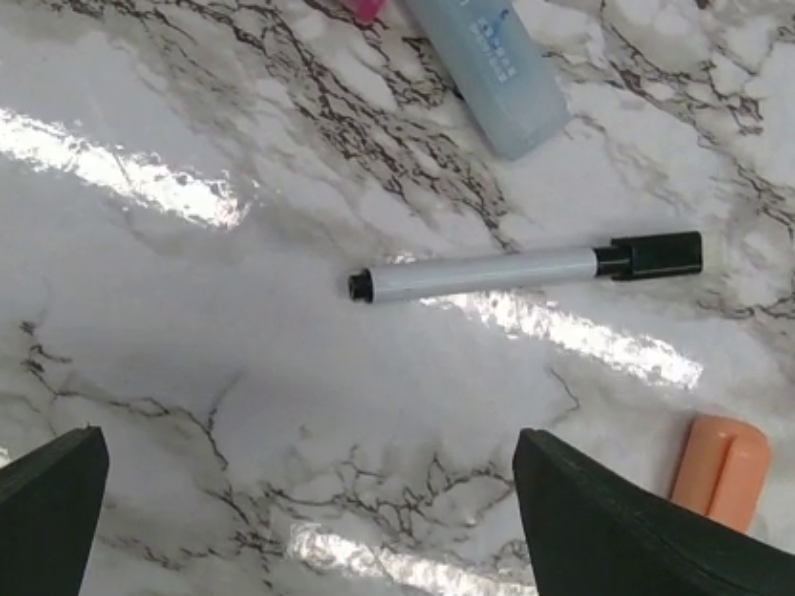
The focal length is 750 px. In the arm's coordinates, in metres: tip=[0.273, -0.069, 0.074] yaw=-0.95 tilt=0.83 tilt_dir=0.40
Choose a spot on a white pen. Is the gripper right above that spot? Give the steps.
White pen: pixel (673, 253)
Spot straight below the gripper: (270, 409)
Offset right in the image ~ 0.115 m
Offset up in the image ~ 0.043 m
Image right, in the arm's axes = (cos(yaw), sin(yaw)) = (cos(-0.95), sin(-0.95)) = (0.582, -0.813)
Image up, in the arm's axes = (-sin(yaw), cos(yaw)) = (0.813, 0.582)
Move = offset right * image right + offset up * image up = 0.115 * (0.582, -0.813) + 0.043 * (0.813, 0.582) = (0.102, -0.068) m
New position = tip + move = (0.273, -0.069) + (0.102, -0.068) = (0.375, -0.137) m
Length of the move = sqrt(0.102**2 + (-0.068)**2) = 0.123 m
Lined up (within 0.02 m)? 0.123 >= 0.02, so no
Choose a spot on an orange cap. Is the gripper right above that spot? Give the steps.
Orange cap: pixel (721, 480)
Spot straight below the gripper: (270, 409)
Offset right in the image ~ 0.132 m
Offset up in the image ~ -0.025 m
Image right, in the arm's axes = (cos(yaw), sin(yaw)) = (cos(-0.95), sin(-0.95)) = (0.582, -0.813)
Image up, in the arm's axes = (-sin(yaw), cos(yaw)) = (0.813, 0.582)
Move = offset right * image right + offset up * image up = 0.132 * (0.582, -0.813) + (-0.025) * (0.813, 0.582) = (0.056, -0.122) m
New position = tip + move = (0.273, -0.069) + (0.056, -0.122) = (0.329, -0.191) m
Length of the move = sqrt(0.056**2 + (-0.122)**2) = 0.134 m
Lined up (within 0.02 m)? 0.134 >= 0.02, so no
